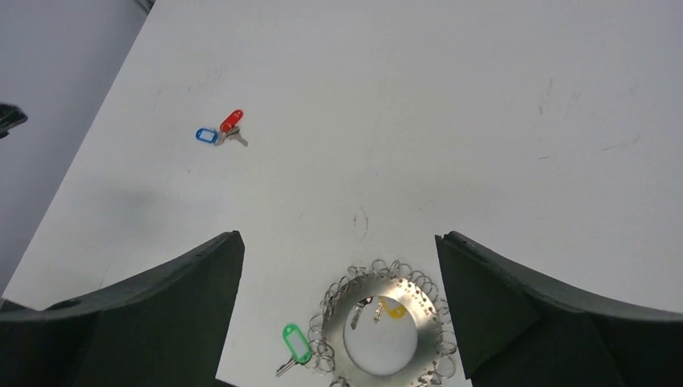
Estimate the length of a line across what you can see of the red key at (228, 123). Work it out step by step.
Actual span ≈ 4.9 cm
Opposite edges: (221, 131), (241, 110)
Apparent span = √((241 − 221)² + (131 − 110)²) = 29 px
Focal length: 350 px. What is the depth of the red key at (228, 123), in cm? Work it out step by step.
Distance from the camera = focal length × actual span ÷ apparent span = 350 × 4.9 ÷ 29 = 59.1 cm
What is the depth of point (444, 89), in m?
0.49
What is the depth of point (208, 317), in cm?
11.0
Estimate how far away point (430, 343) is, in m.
0.38
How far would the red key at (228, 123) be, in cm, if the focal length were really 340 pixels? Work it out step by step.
Distance from the camera = focal length × actual span ÷ apparent span = 340 × 4.9 ÷ 29 = 57.4 cm
